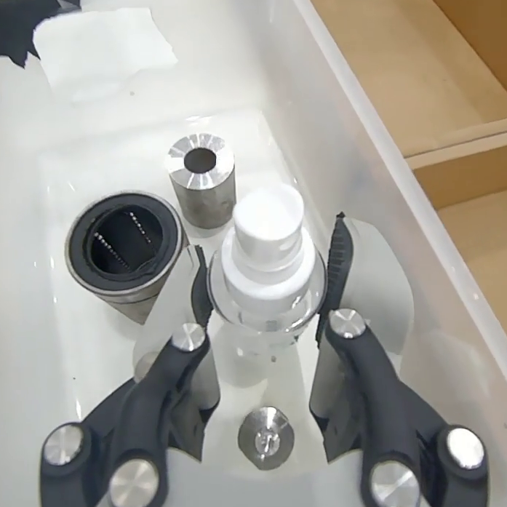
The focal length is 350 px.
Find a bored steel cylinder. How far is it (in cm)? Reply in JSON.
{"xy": [202, 180], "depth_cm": 18.8}
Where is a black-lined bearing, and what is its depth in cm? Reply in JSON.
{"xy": [126, 257], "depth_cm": 19.2}
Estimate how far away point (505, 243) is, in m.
0.239
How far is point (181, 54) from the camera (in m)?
0.217
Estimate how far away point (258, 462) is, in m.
0.183
